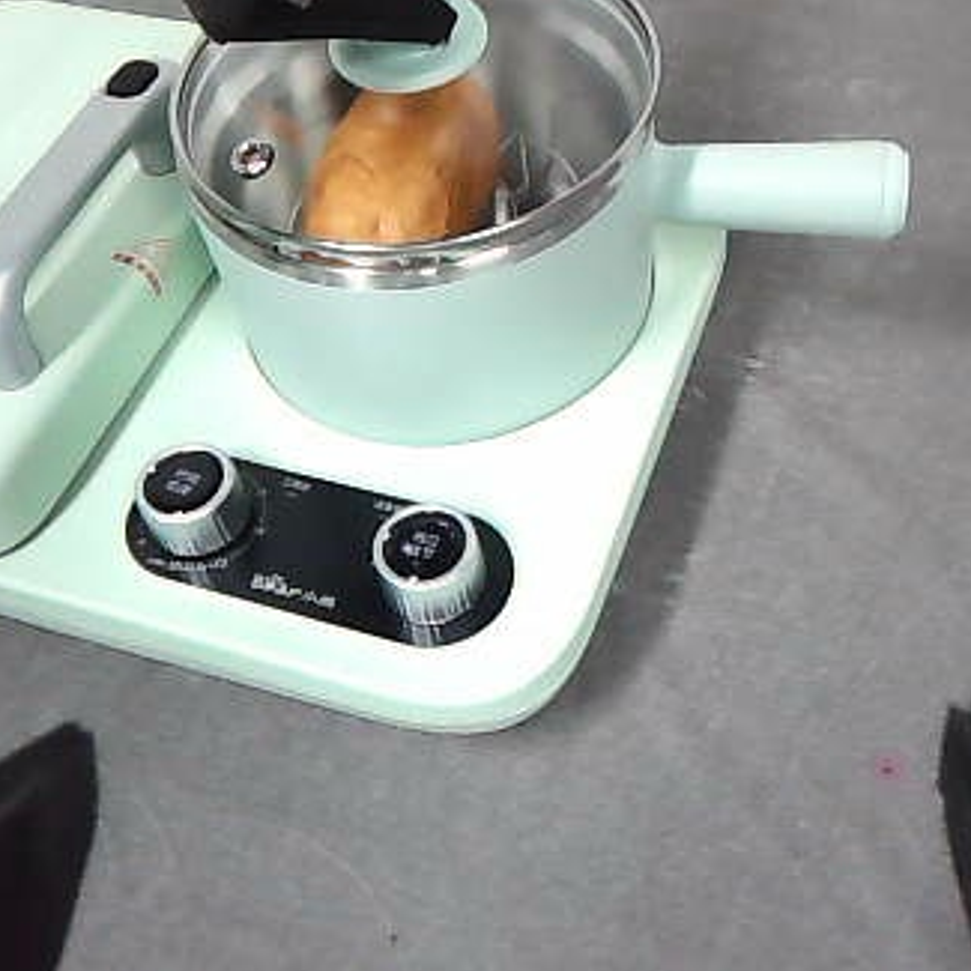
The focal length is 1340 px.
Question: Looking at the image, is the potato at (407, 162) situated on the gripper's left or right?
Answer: My answer: left.

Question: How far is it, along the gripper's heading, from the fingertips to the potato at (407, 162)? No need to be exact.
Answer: About 0.33 m along the axis.

